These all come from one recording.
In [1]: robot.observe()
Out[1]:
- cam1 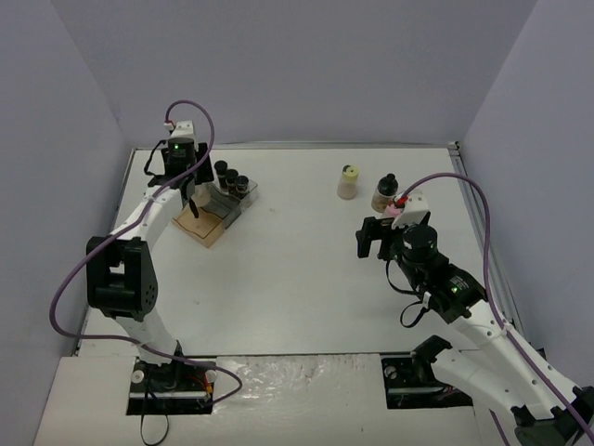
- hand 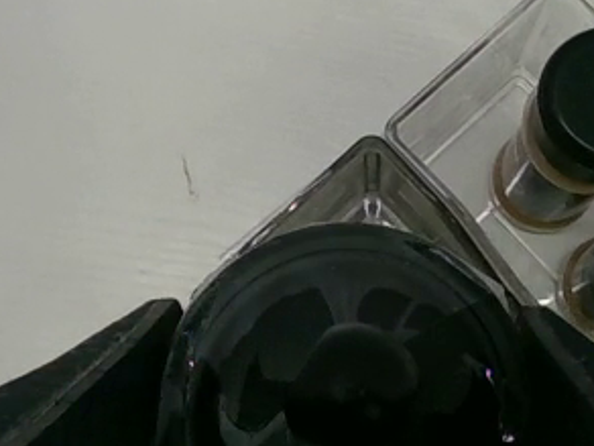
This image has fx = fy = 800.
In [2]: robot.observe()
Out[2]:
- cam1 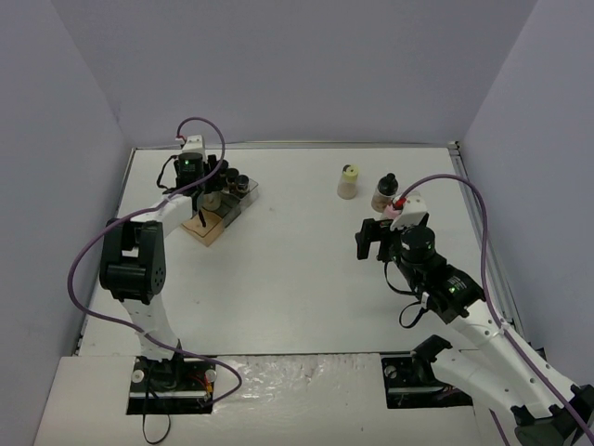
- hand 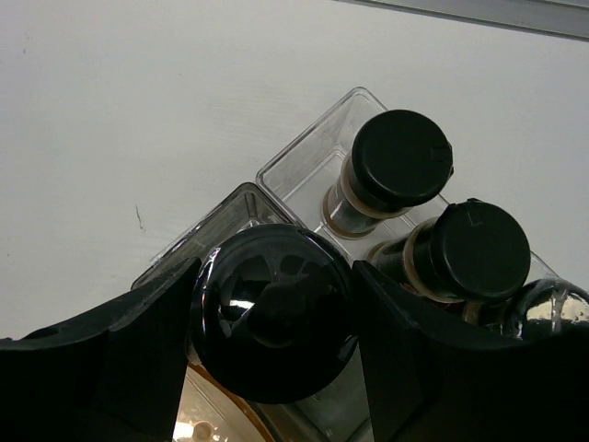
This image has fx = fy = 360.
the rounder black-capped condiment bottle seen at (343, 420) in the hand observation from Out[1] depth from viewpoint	4.1 inches.
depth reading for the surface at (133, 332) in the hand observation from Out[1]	5.1 inches.
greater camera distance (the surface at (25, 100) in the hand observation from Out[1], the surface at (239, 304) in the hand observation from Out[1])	The surface at (25, 100) in the hand observation from Out[1].
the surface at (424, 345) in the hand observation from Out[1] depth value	4.7 inches.
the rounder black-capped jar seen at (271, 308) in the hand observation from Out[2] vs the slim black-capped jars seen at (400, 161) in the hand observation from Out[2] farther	The slim black-capped jars.
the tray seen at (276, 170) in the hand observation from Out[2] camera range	7.4 inches.
